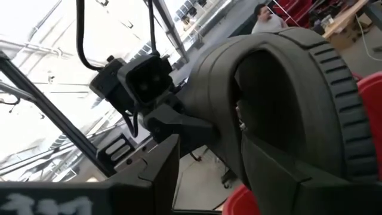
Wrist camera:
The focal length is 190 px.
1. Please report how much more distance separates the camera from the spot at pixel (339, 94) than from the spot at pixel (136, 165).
about 2.9 cm
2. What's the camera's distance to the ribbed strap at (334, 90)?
about 9.7 cm
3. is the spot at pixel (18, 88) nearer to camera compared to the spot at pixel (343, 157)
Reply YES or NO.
NO
